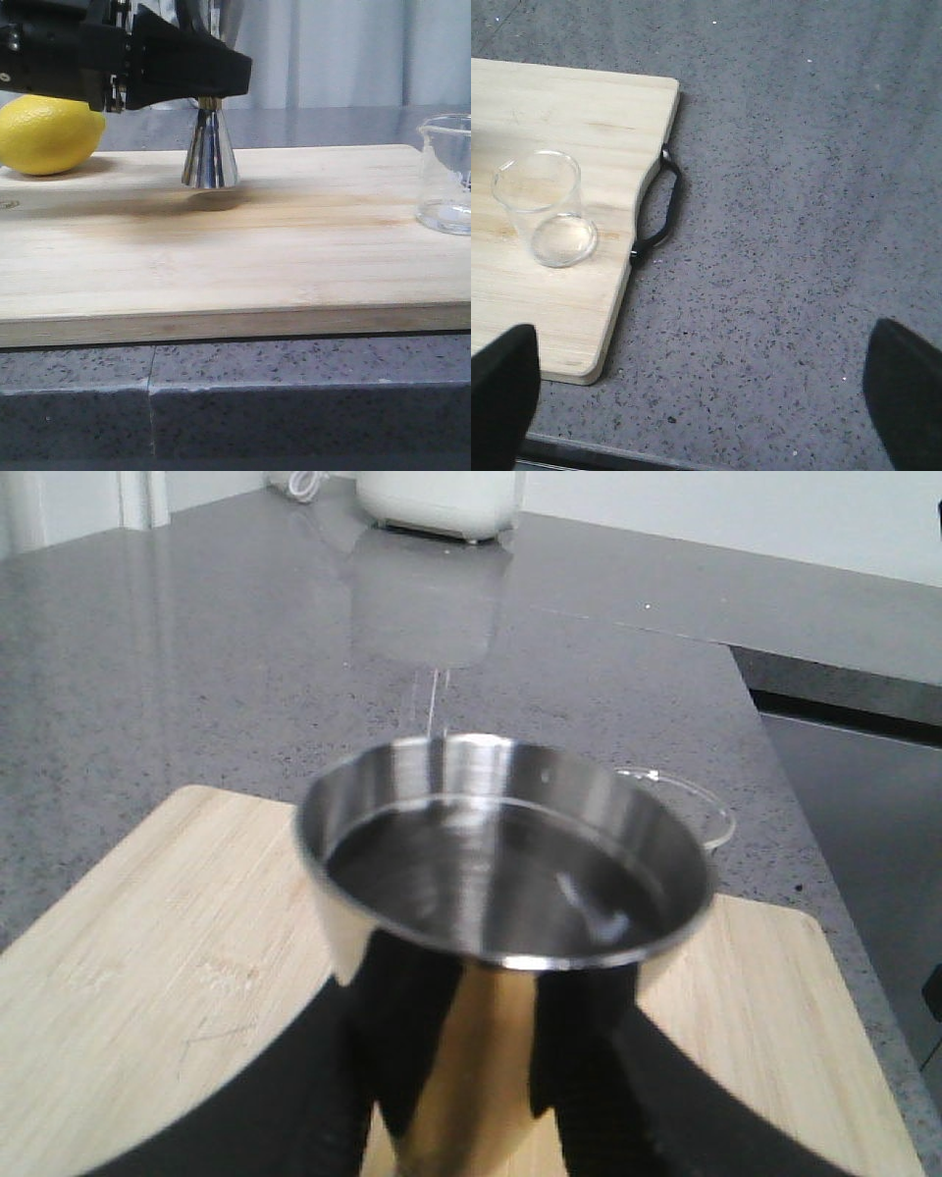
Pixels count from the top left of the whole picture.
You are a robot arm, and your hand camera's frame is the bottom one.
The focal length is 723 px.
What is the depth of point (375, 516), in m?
0.937
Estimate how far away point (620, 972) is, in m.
0.073
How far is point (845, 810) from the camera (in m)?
0.765
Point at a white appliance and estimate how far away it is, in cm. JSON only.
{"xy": [441, 497], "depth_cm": 88.6}
